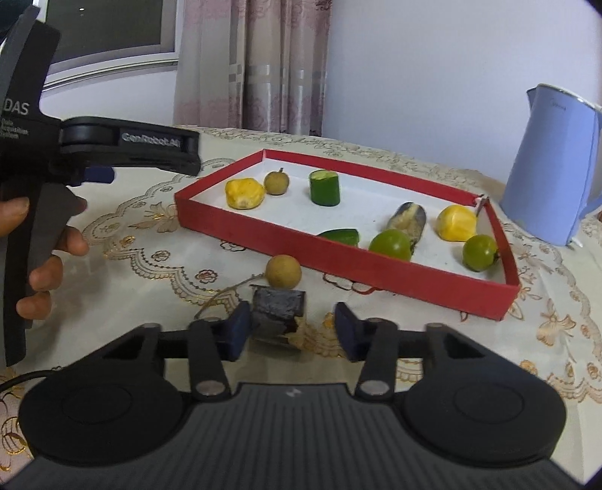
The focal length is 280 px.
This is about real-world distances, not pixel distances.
**Measure the straight-line distance from the spot at pixel 497,290 to the spot at pixel 85,51. Tell me briefly.**
About 122.0 cm.

**Depth to the spot at pixel 460,50, please. Tell me briefly.**
That's 74.2 cm.

**the spot at pixel 332,269 vs the spot at pixel 213,177, which is further away
Tell me briefly.**
The more distant is the spot at pixel 213,177.

